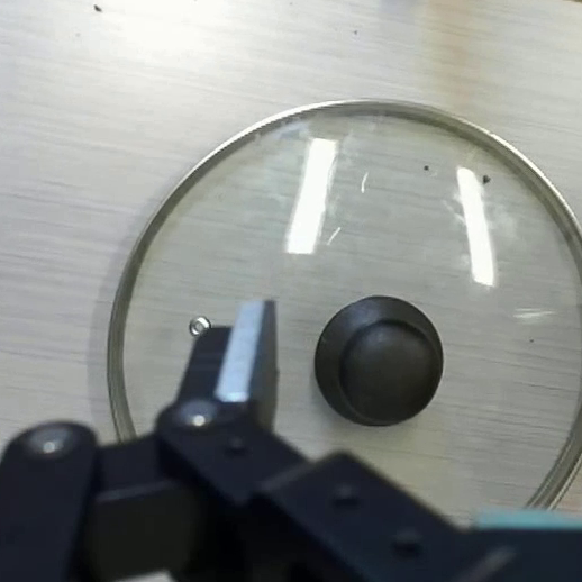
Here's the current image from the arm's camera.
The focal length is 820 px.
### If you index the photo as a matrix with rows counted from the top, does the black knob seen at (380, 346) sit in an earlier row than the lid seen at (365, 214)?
no

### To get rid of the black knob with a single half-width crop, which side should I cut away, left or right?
right

